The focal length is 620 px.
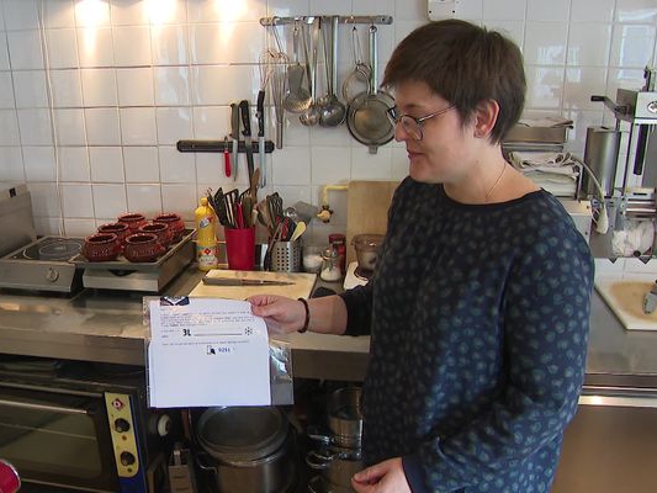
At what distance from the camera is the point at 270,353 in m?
1.20

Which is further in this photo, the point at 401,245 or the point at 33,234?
the point at 33,234

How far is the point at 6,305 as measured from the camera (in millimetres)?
1677

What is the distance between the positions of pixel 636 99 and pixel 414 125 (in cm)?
85

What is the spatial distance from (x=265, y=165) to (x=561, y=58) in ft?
2.93

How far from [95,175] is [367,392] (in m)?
1.33

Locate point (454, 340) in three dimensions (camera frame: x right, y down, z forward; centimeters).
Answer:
(18, 13, 87)

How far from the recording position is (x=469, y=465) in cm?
86

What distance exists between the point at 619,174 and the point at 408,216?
37.1 inches

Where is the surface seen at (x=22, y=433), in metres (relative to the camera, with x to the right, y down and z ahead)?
(-0.81, 0.49, 1.64)

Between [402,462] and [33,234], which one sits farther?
[33,234]

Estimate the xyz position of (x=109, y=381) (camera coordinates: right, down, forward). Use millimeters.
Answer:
(-552, 339, 1562)

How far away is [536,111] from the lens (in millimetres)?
1761

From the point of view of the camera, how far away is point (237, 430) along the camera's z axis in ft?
5.79

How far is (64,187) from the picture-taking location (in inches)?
80.2

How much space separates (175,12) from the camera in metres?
1.81

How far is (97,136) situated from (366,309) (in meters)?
1.23

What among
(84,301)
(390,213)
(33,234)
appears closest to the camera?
(390,213)

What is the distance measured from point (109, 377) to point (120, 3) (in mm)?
1081

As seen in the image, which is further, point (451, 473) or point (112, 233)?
point (112, 233)

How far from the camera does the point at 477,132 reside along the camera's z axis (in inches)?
33.4

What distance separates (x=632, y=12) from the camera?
166cm

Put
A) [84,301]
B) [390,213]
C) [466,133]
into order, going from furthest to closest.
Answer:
[84,301] → [390,213] → [466,133]
